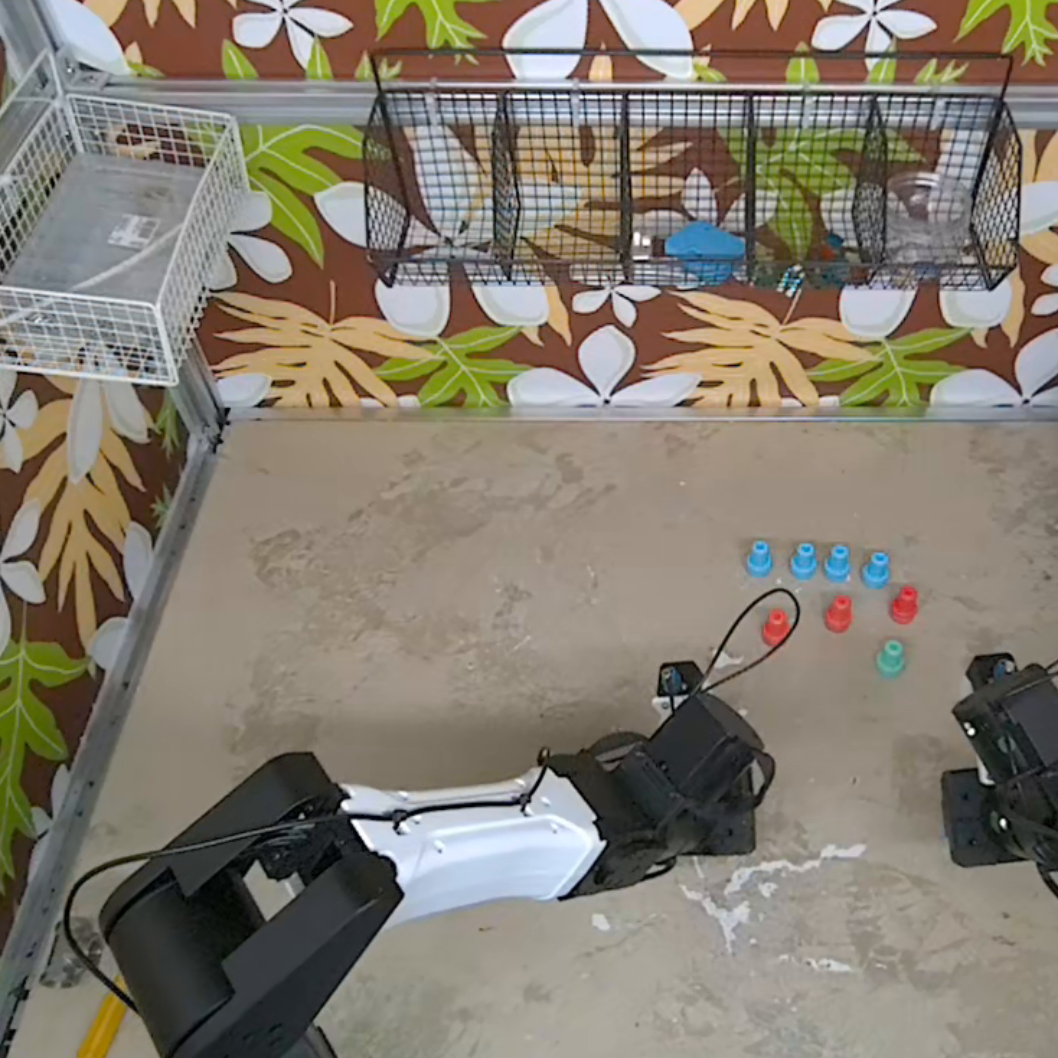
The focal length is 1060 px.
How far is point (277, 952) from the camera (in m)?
0.451
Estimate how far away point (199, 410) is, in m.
1.235
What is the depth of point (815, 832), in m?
0.921
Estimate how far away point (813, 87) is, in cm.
93.9
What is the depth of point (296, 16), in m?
0.907
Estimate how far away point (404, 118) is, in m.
0.943
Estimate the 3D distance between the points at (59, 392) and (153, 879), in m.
0.655
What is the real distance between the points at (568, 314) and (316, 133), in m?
0.318
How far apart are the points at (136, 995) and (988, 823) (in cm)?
54.1
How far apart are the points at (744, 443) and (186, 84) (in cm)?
66.3
